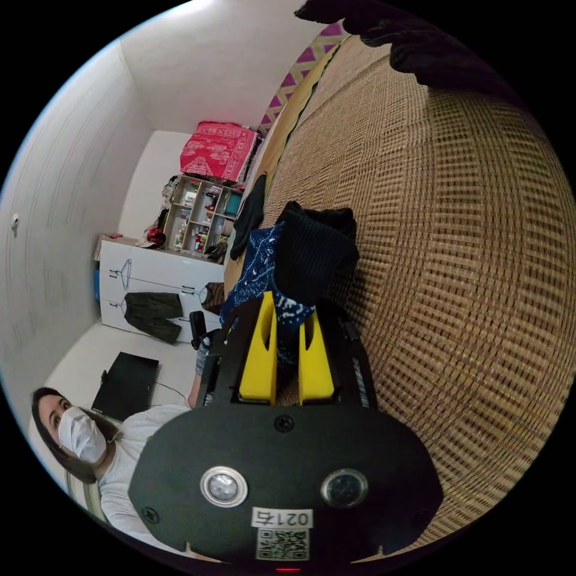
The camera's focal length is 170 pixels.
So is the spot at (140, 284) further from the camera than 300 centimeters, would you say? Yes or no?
No.
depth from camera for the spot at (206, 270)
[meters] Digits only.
2.327
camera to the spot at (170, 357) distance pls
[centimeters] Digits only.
204.3
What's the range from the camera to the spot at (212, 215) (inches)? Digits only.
96.0
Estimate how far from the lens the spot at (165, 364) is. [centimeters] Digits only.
189.2
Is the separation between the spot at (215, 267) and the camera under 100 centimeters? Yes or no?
No.
